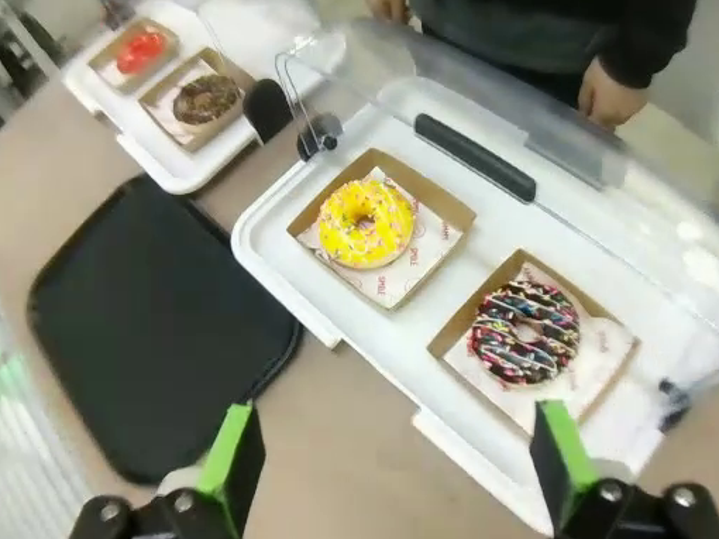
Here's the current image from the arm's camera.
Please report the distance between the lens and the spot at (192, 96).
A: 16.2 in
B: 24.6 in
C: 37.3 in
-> B
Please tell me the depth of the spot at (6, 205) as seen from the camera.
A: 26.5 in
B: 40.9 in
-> A
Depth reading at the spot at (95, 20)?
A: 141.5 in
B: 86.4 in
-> B
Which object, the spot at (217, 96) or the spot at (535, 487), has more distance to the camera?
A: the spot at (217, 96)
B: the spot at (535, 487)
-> A
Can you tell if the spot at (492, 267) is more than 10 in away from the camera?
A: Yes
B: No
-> A
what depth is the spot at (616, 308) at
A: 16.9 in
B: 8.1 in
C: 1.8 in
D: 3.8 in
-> A
